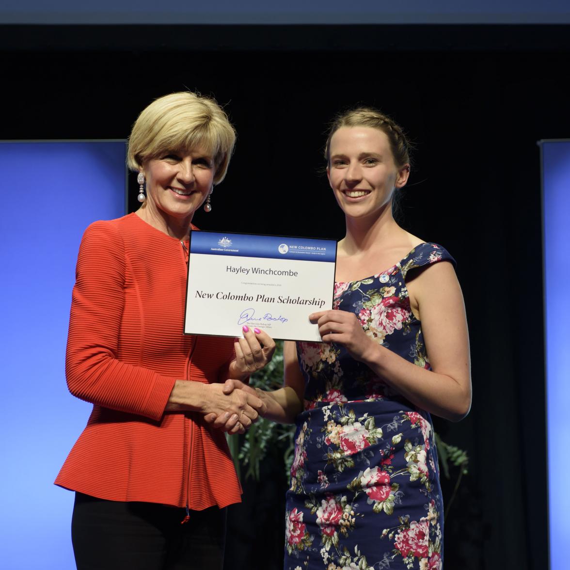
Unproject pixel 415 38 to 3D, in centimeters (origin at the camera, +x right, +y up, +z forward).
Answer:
(72, 136, 395)

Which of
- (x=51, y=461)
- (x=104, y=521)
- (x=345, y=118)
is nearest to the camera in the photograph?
(x=104, y=521)

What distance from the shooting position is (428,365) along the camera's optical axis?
1764 mm

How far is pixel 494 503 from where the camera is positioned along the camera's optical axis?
3.96 meters

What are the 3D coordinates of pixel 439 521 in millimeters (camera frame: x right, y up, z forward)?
(359, -551, 1667)

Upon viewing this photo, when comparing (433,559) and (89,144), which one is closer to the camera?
(433,559)

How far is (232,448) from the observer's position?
12.2 ft

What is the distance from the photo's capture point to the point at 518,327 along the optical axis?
403 cm

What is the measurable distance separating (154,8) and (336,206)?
146cm

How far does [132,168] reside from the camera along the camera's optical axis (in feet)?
5.98

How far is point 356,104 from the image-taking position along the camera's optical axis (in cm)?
410

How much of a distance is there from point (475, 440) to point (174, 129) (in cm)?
294

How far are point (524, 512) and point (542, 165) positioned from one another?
6.19 feet

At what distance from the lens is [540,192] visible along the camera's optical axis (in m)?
4.05

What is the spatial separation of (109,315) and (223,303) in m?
0.25

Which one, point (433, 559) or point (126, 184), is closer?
point (433, 559)

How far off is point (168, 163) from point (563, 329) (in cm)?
265

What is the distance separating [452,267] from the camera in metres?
1.73

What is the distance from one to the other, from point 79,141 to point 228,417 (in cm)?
246

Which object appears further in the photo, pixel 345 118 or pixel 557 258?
pixel 557 258

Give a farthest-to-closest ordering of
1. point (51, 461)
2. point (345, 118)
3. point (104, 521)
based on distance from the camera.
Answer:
point (51, 461)
point (345, 118)
point (104, 521)

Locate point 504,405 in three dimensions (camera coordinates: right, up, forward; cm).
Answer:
(121, -67, 396)

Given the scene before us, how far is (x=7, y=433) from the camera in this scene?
11.6ft
